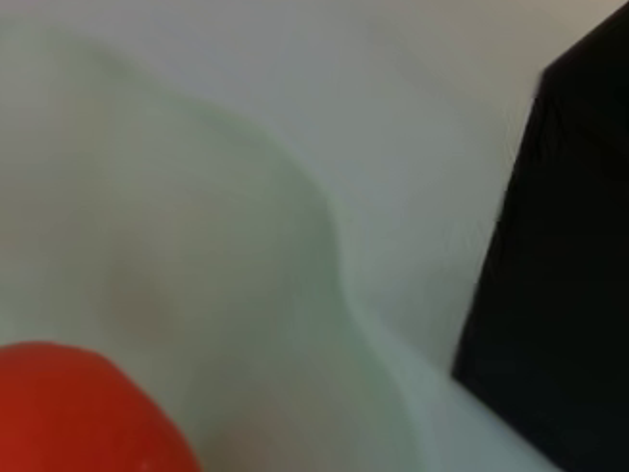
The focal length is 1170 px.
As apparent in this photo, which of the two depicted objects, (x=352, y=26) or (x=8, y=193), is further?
(x=352, y=26)

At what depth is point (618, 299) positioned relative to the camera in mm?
219

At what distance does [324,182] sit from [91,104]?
0.07m

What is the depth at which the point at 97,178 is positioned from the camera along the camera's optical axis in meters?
0.28

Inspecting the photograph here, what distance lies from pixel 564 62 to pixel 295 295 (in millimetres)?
87

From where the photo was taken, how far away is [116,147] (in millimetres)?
273

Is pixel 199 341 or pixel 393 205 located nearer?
pixel 199 341

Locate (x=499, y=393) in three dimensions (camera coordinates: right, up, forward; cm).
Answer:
(4.4, -3.7, 27.3)

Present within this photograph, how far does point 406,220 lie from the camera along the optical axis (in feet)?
1.03

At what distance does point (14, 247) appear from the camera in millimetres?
288

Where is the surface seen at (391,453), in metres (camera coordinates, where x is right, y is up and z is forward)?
(0.017, -0.049, 0.260)

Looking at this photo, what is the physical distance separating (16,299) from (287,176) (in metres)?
0.08

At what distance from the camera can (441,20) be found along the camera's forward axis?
358mm

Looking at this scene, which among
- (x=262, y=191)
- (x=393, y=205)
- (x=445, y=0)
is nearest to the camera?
(x=262, y=191)

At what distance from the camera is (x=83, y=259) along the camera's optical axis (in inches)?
11.13

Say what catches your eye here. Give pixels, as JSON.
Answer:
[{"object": "pale-green fruit plate", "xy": [333, 295]}]

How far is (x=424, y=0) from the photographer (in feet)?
1.19

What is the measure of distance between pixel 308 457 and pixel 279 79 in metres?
0.12
